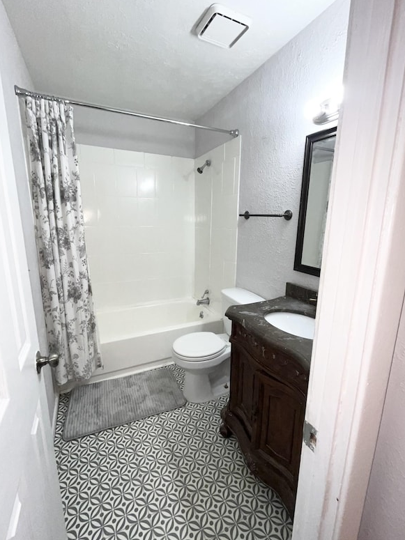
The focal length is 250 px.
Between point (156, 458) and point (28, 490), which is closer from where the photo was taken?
point (28, 490)

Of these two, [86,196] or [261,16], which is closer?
[261,16]

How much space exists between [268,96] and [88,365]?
2363mm

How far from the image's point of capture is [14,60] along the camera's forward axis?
56.6 inches

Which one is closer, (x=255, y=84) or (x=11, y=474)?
(x=11, y=474)

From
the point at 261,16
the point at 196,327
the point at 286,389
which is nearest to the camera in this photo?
the point at 286,389

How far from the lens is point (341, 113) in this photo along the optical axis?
1.55 ft

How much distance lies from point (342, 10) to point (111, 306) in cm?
286

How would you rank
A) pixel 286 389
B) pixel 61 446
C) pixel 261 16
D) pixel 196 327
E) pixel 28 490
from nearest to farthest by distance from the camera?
pixel 28 490
pixel 286 389
pixel 261 16
pixel 61 446
pixel 196 327

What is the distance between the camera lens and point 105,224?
2604mm

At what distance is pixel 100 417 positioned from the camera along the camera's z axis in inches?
70.0

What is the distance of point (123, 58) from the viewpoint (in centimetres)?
166

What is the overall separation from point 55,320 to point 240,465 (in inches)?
59.5

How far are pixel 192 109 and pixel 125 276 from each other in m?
1.86

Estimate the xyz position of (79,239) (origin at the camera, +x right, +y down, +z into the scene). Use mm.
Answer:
(-893, -222, 1798)

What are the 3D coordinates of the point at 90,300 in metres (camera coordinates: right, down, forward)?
(-0.87, 0.24, 1.92)

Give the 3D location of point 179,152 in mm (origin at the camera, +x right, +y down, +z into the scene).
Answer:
(-258, -1332, 2804)

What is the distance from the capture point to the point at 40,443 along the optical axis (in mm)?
787

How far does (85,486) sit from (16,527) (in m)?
1.05

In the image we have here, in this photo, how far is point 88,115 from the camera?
237cm

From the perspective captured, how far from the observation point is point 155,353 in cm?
232

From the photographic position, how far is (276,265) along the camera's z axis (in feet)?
5.64

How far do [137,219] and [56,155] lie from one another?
1112mm
